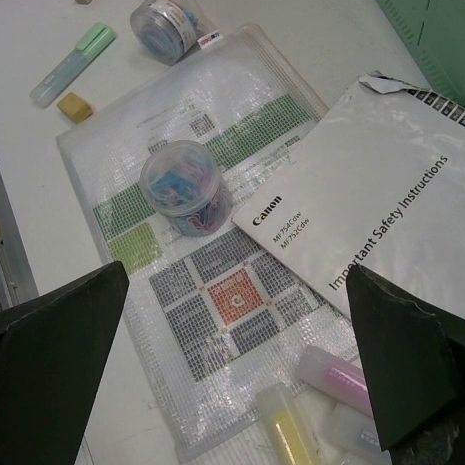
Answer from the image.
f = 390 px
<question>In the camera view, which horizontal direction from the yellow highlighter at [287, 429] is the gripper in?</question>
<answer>left</answer>
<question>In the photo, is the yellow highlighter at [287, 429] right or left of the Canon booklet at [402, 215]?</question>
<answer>left</answer>
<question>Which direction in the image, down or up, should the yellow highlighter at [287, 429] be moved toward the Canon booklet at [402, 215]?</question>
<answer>up</answer>
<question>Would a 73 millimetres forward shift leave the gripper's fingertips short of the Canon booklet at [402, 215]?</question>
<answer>yes</answer>
